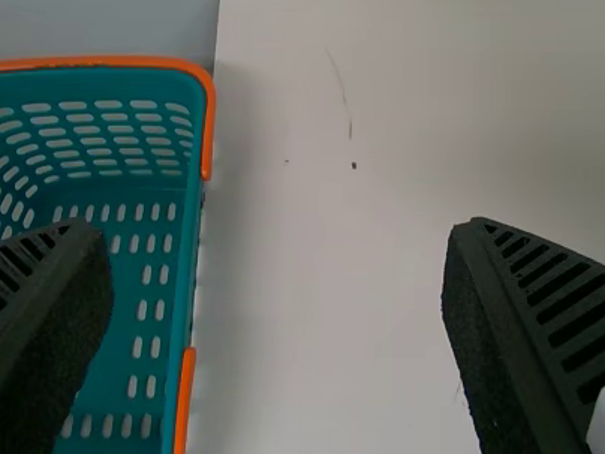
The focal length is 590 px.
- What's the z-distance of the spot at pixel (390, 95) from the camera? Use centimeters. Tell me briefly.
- I'd say 52.0 cm.
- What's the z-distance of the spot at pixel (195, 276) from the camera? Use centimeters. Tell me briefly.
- I'd say 45.5 cm.
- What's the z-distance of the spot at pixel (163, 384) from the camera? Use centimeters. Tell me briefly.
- I'd say 56.2 cm.
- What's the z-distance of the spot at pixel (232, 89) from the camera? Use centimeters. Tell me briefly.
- I'd say 53.1 cm.
